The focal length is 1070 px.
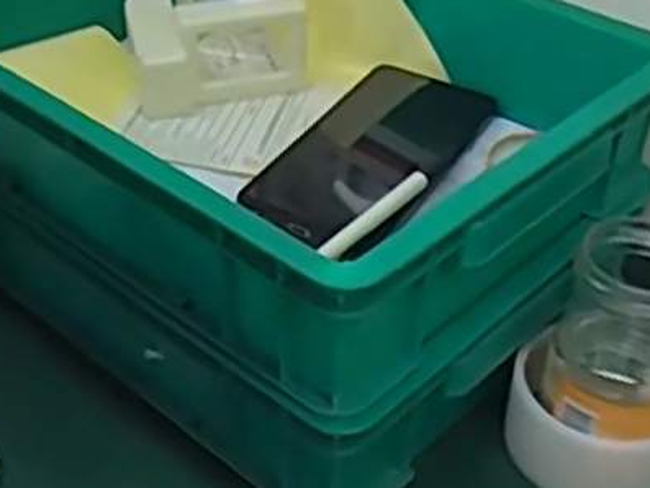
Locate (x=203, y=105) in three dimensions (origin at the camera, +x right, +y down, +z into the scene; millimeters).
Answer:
(-71, -80, 619)

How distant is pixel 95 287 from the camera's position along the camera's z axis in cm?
54.9

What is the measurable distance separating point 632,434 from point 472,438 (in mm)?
82

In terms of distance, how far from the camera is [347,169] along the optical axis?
76.5 centimetres

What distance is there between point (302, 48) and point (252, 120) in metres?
0.051

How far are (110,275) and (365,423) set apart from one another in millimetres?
164

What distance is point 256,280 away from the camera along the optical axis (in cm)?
43.1

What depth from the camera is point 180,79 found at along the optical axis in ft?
1.968

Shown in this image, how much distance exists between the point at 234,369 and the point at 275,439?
3.6cm

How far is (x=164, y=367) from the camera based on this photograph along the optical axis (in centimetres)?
52.2

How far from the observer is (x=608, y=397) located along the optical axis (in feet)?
1.577

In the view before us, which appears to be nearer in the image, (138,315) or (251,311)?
(251,311)

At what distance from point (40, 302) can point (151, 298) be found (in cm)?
9.1

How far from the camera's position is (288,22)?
0.615 m

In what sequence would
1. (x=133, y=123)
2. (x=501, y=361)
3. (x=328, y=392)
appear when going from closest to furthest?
1. (x=328, y=392)
2. (x=501, y=361)
3. (x=133, y=123)

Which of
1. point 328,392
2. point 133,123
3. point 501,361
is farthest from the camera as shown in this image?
point 133,123

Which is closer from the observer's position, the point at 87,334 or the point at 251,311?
the point at 251,311

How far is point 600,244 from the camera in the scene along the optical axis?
0.475 meters

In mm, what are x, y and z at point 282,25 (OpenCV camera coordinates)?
(-25, -127, 622)

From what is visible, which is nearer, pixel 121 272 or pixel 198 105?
pixel 121 272

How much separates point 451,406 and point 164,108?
9.28 inches

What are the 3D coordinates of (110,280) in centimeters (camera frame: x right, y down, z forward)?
(-10.8, 1.9, 53.7)

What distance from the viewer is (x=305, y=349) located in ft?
1.398
